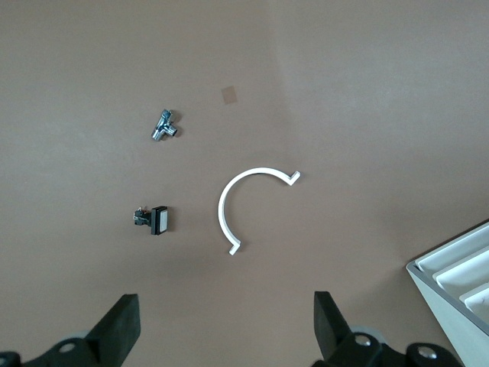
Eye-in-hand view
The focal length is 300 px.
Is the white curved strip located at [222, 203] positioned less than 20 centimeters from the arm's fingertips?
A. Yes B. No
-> B
